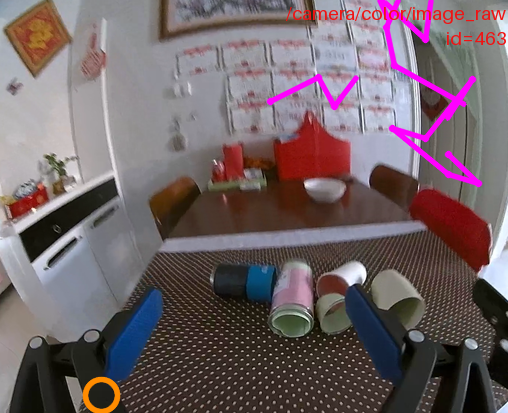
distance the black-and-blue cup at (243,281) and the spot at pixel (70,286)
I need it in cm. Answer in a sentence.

A string stretched from the black-and-blue cup at (243,281) to the spot at pixel (70,286) would measure 109.2 centimeters.

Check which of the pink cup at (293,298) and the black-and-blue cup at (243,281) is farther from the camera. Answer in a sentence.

In this photo, of the pink cup at (293,298) and the black-and-blue cup at (243,281), the more distant one is the black-and-blue cup.

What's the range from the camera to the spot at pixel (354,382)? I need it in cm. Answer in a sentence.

From the look of it, the spot at pixel (354,382) is 22.5 centimeters from the camera.

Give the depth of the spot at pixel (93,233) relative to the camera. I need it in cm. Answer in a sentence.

The z-distance from the camera to the spot at pixel (93,233) is 113.1 centimeters.

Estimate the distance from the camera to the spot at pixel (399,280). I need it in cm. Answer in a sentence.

The spot at pixel (399,280) has a depth from the camera of 31.5 centimeters.

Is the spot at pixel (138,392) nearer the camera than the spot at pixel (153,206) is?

Yes

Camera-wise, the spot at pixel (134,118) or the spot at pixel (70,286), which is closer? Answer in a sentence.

Between the spot at pixel (134,118) and the spot at pixel (70,286), the one closer to the camera is the spot at pixel (70,286).

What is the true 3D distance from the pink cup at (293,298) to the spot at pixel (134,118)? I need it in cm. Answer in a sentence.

The pink cup at (293,298) and the spot at pixel (134,118) sit about 150.5 centimeters from each other.

